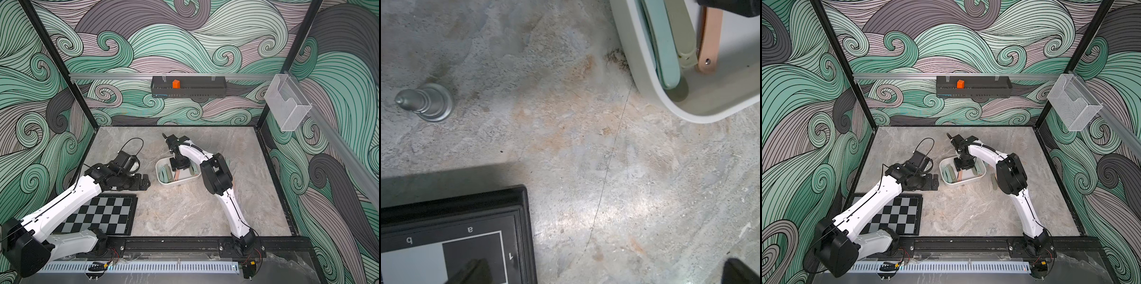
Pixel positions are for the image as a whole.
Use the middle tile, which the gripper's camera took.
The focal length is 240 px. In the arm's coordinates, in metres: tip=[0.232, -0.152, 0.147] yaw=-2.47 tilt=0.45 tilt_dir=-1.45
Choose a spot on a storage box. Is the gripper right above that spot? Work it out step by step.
Storage box: at (745, 101)
Spot straight below the gripper: (568, 177)
Offset right in the picture ≈ 0.136 m
Offset up in the picture ≈ 0.065 m
Picture right, in the arm's axes = (cos(yaw), sin(yaw)) = (cos(-2.47), sin(-2.47)) = (-0.783, -0.622)
Picture up, in the arm's axes = (-sin(yaw), cos(yaw)) = (0.622, -0.783)
Move = offset right * picture right + offset up * picture up = 0.136 * (-0.783, -0.622) + 0.065 * (0.622, -0.783) = (-0.066, -0.135) m
Goal = tip + move = (0.232, -0.152) + (-0.066, -0.135) = (0.166, -0.287) m
Distance to move = sqrt((-0.066)^2 + (-0.135)^2) = 0.150 m
Lined up (within 0.02 m)? 0.150 >= 0.02, so no
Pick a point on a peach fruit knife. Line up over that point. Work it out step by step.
Peach fruit knife: at (711, 39)
Spot straight below the gripper: (568, 177)
Offset right in the picture ≈ 0.141 m
Offset up in the picture ≈ 0.124 m
Picture right, in the arm's axes = (cos(yaw), sin(yaw)) = (cos(-2.47), sin(-2.47)) = (-0.783, -0.622)
Picture up, in the arm's axes = (-sin(yaw), cos(yaw)) = (0.622, -0.783)
Move = offset right * picture right + offset up * picture up = 0.141 * (-0.783, -0.622) + 0.124 * (0.622, -0.783) = (-0.033, -0.185) m
Goal = tip + move = (0.232, -0.152) + (-0.033, -0.185) = (0.199, -0.337) m
Distance to move = sqrt((-0.033)^2 + (-0.185)^2) = 0.188 m
Lined up to begin with (within 0.02 m)? 0.188 >= 0.02, so no
